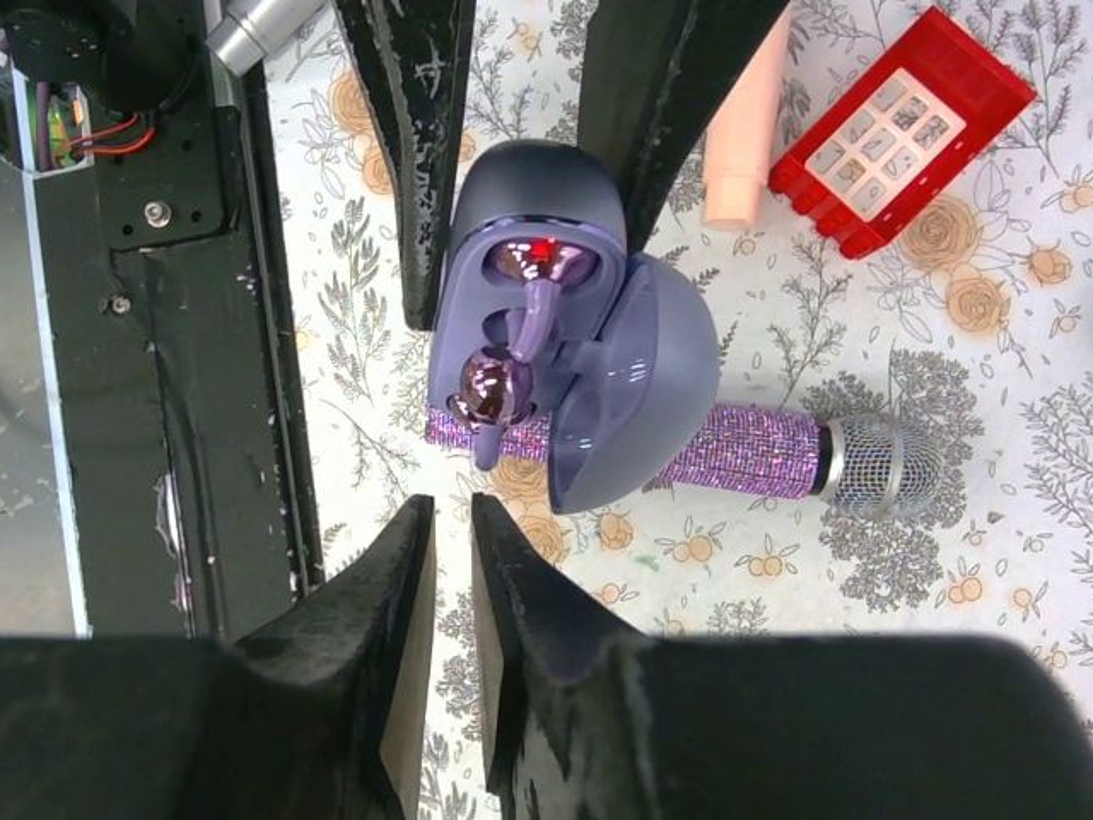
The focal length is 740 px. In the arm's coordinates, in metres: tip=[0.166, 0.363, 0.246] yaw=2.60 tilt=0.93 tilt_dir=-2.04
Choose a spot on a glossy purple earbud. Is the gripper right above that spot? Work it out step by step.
Glossy purple earbud: at (489, 380)
Where the gripper would land: (501, 477)
Offset right in the picture ≈ 0.009 m
Offset up in the picture ≈ 0.023 m
Picture right, in the arm's axes = (cos(yaw), sin(yaw)) = (cos(2.60), sin(2.60)) = (-0.857, 0.516)
Picture up, in the arm's axes = (-sin(yaw), cos(yaw)) = (-0.516, -0.857)
Move = offset right × picture right + offset up × picture up = 0.009 × (-0.857, 0.516) + 0.023 × (-0.516, -0.857) = (-0.020, -0.015) m
New position = tip + move = (0.166, 0.363) + (-0.020, -0.015) = (0.146, 0.348) m
Distance to move = √((-0.020)² + (-0.015)²) = 0.025 m
Lined up (within 0.02 m)? 0.025 ≥ 0.02, so no
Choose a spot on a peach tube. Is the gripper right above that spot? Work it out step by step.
Peach tube: at (745, 137)
Where the gripper would land: (501, 477)
Offset right in the picture ≈ 0.120 m
Offset up in the picture ≈ 0.162 m
Picture right, in the arm's axes = (cos(yaw), sin(yaw)) = (cos(2.60), sin(2.60)) = (-0.857, 0.516)
Picture up, in the arm's axes = (-sin(yaw), cos(yaw)) = (-0.516, -0.857)
Move = offset right × picture right + offset up × picture up = 0.120 × (-0.857, 0.516) + 0.162 × (-0.516, -0.857) = (-0.186, -0.077) m
New position = tip + move = (0.166, 0.363) + (-0.186, -0.077) = (-0.020, 0.286) m
Distance to move = √((-0.186)² + (-0.077)²) = 0.201 m
Lined up (within 0.02 m)? 0.201 ≥ 0.02, so no
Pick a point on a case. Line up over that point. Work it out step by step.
Case: at (530, 224)
Where the gripper would land: (501, 477)
Offset right in the picture ≈ 0.017 m
Offset up in the picture ≈ 0.044 m
Picture right, in the arm's axes = (cos(yaw), sin(yaw)) = (cos(2.60), sin(2.60)) = (-0.857, 0.516)
Picture up, in the arm's axes = (-sin(yaw), cos(yaw)) = (-0.516, -0.857)
Move = offset right × picture right + offset up × picture up = 0.017 × (-0.857, 0.516) + 0.044 × (-0.516, -0.857) = (-0.037, -0.029) m
New position = tip + move = (0.166, 0.363) + (-0.037, -0.029) = (0.129, 0.334) m
Distance to move = √((-0.037)² + (-0.029)²) = 0.047 m
Lined up to begin with (within 0.02 m)? 0.047 ≥ 0.02, so no
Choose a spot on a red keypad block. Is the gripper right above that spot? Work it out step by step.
Red keypad block: at (904, 130)
Where the gripper would land: (501, 477)
Offset right in the picture ≈ 0.205 m
Offset up in the picture ≈ 0.173 m
Picture right, in the arm's axes = (cos(yaw), sin(yaw)) = (cos(2.60), sin(2.60)) = (-0.857, 0.516)
Picture up, in the arm's axes = (-sin(yaw), cos(yaw)) = (-0.516, -0.857)
Move = offset right × picture right + offset up × picture up = 0.205 × (-0.857, 0.516) + 0.173 × (-0.516, -0.857) = (-0.265, -0.042) m
New position = tip + move = (0.166, 0.363) + (-0.265, -0.042) = (-0.099, 0.321) m
Distance to move = √((-0.265)² + (-0.042)²) = 0.268 m
Lined up (within 0.02 m)? 0.268 ≥ 0.02, so no
